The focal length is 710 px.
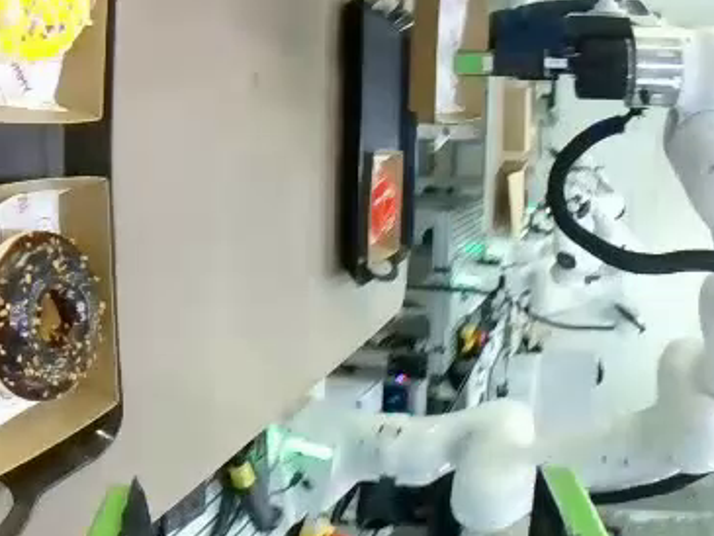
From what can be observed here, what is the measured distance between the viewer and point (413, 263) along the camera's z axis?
2.835 meters

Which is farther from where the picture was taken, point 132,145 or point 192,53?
point 192,53

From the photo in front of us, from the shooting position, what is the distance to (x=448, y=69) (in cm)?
65.9

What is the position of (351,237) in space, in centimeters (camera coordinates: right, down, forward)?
(-0.8, -4.1, 95.1)

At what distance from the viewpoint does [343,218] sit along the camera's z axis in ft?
3.047

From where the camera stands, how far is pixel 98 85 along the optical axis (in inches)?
15.18

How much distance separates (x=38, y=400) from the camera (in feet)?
1.179

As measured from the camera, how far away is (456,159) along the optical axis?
3.013 meters

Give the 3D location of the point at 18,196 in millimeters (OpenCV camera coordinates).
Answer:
(-186, -39, 358)

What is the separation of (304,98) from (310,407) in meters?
0.585

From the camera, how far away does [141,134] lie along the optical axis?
0.502 m

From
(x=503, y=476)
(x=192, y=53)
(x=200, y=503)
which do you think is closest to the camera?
(x=192, y=53)

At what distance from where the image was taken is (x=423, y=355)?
2.881 metres

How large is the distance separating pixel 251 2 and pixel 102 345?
37.7 cm

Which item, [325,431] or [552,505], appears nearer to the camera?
[552,505]

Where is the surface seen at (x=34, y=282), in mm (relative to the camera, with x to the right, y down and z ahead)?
(-172, 8, 353)

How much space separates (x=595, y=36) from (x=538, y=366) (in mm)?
2522

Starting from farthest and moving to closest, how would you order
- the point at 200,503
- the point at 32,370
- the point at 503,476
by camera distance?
the point at 503,476 > the point at 200,503 > the point at 32,370

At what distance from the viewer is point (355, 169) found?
88.3 centimetres

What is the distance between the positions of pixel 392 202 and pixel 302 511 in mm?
549

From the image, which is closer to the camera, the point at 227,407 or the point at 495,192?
the point at 227,407

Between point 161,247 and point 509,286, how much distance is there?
8.023 ft

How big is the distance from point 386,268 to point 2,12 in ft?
2.605
